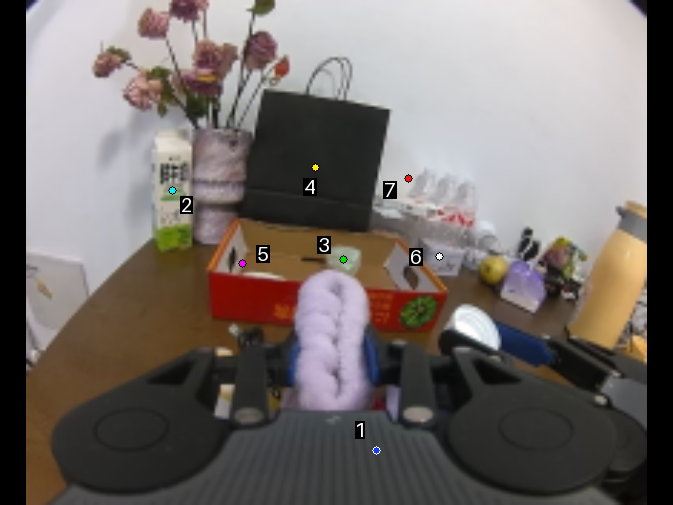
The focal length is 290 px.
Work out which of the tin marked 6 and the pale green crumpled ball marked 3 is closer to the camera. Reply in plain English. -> the pale green crumpled ball
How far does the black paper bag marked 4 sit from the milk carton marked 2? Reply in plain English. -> Somewhere around 0.281 meters.
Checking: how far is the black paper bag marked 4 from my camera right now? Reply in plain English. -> Maybe 0.537 meters.
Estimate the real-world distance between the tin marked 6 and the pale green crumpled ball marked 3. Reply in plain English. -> Somewhere around 0.246 meters.
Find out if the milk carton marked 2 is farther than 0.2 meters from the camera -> Yes.
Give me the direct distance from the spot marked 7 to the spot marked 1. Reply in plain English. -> I'd say 0.694 meters.
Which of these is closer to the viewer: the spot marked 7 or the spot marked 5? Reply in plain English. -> Going with the spot marked 5.
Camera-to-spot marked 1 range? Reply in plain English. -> 0.048 meters from the camera.
